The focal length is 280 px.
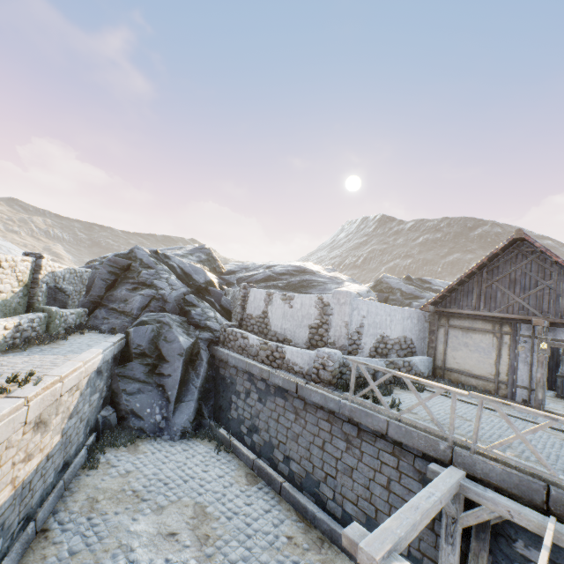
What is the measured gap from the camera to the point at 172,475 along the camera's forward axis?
29.1 ft

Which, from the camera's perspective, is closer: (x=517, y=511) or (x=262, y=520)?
(x=517, y=511)

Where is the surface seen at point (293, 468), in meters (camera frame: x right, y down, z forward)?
(0.36, 5.72, 8.65)

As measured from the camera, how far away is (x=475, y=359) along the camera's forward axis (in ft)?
35.7

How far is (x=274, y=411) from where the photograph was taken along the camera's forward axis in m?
9.91

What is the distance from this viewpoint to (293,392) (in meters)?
9.56

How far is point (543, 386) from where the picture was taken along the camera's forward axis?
9.34 metres

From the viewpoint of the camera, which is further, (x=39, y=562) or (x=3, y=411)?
(x=39, y=562)

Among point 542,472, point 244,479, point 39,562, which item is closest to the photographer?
point 542,472

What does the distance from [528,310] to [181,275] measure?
51.7ft

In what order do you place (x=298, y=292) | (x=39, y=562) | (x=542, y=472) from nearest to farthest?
1. (x=542, y=472)
2. (x=39, y=562)
3. (x=298, y=292)

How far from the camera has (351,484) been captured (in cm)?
732

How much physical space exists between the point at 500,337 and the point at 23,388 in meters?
14.1

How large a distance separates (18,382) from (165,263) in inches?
430

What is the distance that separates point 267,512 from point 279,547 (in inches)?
44.4

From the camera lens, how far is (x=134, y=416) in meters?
11.1

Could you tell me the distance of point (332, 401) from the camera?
8156mm

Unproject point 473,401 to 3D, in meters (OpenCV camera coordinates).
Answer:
(6.40, 3.99, 9.42)

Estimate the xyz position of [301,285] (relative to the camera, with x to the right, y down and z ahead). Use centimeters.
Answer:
(177, 27, 2512)

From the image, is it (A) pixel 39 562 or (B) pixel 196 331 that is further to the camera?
(B) pixel 196 331

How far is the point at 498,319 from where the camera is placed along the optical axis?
10.5m

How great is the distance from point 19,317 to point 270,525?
10.1m

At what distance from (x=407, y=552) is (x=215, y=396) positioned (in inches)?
342
